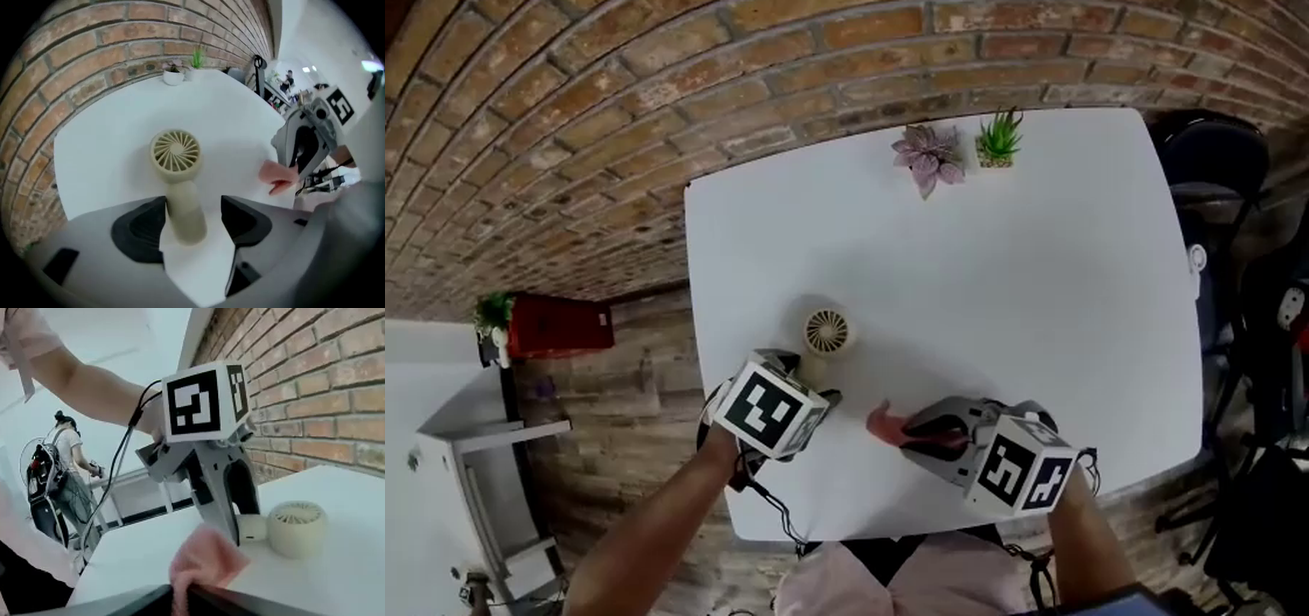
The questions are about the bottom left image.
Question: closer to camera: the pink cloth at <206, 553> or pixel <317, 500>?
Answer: the pink cloth at <206, 553>

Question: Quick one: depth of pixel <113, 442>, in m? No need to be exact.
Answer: 2.10 meters

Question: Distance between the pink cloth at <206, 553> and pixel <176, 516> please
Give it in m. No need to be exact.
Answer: 0.25 meters

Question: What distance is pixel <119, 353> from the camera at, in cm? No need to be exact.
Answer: 203 centimeters

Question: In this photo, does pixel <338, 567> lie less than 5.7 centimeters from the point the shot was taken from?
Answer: no

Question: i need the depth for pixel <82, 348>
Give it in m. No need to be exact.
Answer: 1.94 meters

